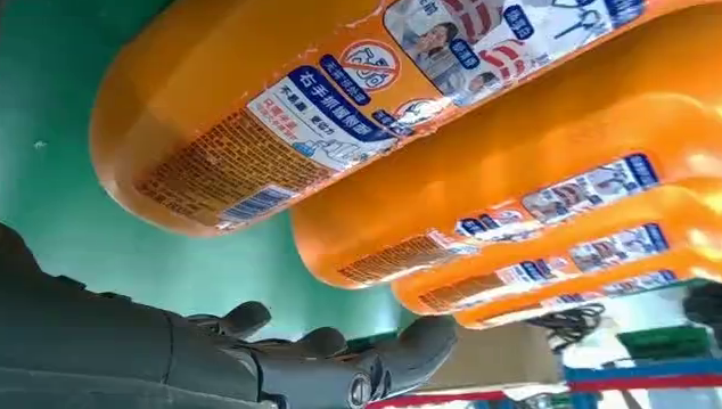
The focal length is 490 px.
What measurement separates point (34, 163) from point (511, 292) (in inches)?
13.00

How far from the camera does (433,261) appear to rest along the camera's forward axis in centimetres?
27.4

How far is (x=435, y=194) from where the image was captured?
23.4 cm

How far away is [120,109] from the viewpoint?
0.568 feet

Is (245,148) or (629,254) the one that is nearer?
(245,148)

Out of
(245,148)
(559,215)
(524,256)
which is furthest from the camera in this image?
(524,256)

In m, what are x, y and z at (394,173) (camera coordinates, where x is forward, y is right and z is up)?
(0.242, 0.016, 0.015)

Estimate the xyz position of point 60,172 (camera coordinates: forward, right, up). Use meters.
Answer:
(0.296, -0.189, 0.020)

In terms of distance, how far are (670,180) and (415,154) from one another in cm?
10.8

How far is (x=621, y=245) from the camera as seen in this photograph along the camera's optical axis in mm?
309

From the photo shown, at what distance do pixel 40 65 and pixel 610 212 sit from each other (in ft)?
1.007

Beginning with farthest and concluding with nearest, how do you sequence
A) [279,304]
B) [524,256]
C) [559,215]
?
[279,304], [524,256], [559,215]

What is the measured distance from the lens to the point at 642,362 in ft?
8.358

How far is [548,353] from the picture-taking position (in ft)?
2.939

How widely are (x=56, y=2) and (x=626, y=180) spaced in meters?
0.241

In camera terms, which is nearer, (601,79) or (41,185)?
(601,79)

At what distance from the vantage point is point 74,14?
0.617ft

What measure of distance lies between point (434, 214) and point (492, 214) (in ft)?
0.088

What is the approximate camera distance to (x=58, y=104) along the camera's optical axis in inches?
9.36

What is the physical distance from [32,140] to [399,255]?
214 millimetres

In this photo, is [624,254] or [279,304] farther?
[279,304]

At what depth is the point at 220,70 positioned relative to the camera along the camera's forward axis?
0.494 feet

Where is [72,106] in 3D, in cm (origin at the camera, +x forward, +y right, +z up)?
(24.0, -14.6, 5.0)
